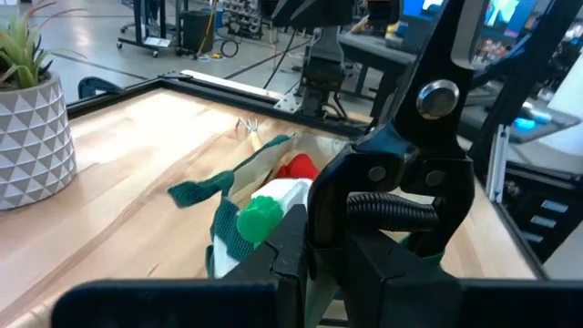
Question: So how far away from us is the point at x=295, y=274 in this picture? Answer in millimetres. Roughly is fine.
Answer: 60 mm

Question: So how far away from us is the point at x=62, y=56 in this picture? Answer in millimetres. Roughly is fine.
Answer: 3455 mm

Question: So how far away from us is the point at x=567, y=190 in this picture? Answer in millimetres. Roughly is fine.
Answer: 586 mm

